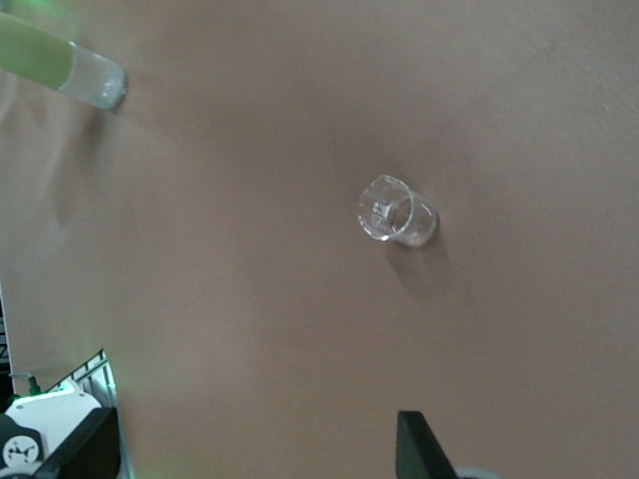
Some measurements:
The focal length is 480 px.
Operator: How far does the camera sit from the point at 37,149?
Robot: about 82.2 cm
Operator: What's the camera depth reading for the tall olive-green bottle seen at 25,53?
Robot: about 58.1 cm
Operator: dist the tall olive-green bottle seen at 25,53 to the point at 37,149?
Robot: about 28.5 cm
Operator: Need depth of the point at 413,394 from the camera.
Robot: about 40.3 cm
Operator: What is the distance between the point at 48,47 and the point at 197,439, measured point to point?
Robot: about 52.9 cm
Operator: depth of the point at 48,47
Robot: about 60.0 cm
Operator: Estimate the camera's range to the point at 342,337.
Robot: about 44.6 cm
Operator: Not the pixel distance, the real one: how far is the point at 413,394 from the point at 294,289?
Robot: about 15.5 cm
